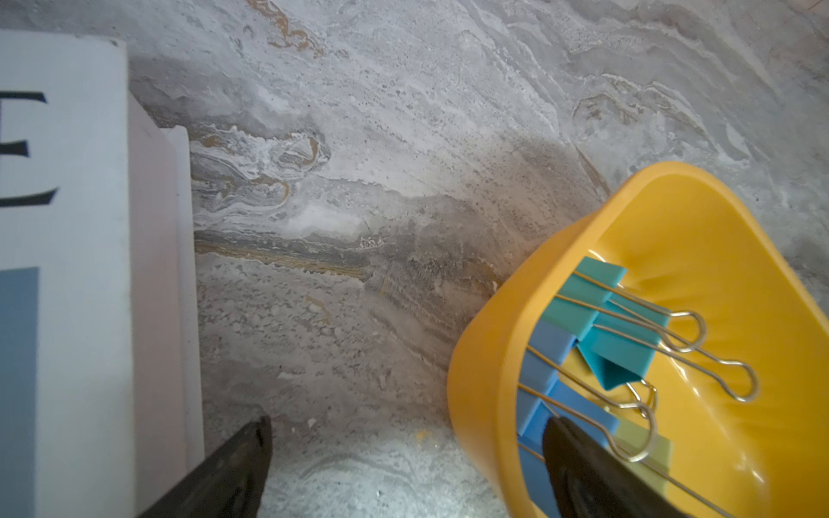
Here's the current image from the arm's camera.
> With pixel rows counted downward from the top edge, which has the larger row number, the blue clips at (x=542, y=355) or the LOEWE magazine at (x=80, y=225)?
The blue clips
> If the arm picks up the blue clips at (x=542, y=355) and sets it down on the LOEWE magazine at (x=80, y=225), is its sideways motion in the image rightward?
No
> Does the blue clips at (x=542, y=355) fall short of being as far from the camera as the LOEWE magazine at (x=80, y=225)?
No
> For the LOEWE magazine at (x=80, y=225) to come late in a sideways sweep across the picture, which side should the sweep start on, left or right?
Right
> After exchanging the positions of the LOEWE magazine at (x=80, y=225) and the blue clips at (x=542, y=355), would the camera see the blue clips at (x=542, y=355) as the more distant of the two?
No
